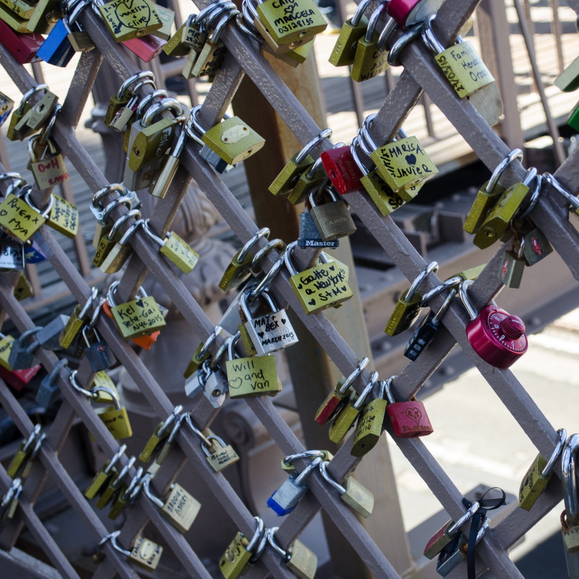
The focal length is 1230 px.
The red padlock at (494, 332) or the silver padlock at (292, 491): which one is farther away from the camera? silver padlock
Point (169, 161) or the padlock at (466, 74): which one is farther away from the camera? point (169, 161)
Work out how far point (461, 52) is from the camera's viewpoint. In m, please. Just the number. 0.817
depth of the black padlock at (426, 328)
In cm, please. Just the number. 90.1
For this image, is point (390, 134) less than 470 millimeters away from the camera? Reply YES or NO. NO
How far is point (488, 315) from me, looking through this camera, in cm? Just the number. 86.9
